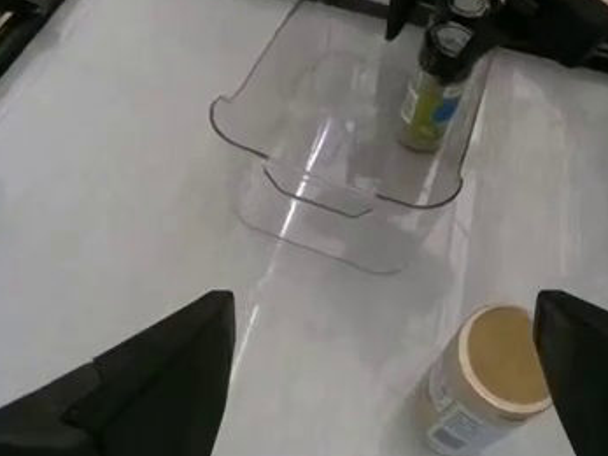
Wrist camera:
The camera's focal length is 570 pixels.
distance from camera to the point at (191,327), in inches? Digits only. 3
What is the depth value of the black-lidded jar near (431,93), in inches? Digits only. 18
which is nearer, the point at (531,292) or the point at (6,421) point at (6,421)
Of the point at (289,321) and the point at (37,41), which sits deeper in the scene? point at (37,41)
